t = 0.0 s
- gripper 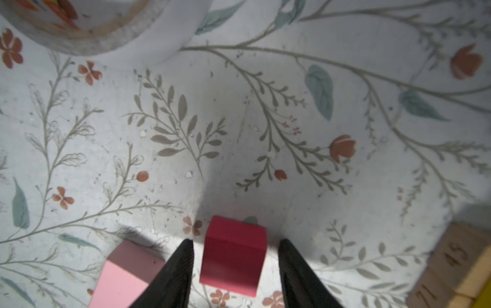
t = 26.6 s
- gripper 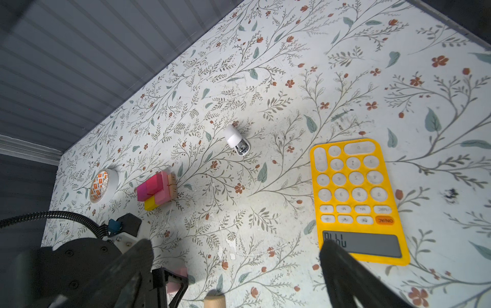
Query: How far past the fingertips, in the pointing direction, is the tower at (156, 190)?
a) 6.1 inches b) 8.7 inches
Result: b
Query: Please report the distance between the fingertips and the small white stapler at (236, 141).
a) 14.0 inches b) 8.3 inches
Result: b
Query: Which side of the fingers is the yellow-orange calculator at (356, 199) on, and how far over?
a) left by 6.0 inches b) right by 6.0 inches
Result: b
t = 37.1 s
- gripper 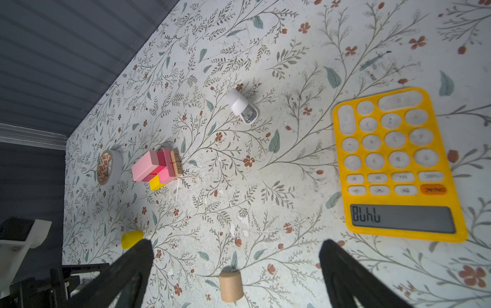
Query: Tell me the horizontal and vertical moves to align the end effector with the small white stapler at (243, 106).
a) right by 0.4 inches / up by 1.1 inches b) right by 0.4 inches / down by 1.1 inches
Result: a
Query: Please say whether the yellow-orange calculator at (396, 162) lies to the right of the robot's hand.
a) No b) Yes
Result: b
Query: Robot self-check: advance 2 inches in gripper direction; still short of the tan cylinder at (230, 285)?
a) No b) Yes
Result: b
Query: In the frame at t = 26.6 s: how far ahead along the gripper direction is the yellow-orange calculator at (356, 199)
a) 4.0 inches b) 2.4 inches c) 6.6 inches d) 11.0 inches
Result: a
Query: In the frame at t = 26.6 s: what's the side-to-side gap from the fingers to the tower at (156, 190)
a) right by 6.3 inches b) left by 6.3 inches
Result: b
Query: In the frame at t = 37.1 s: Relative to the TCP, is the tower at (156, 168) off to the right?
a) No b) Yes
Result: a
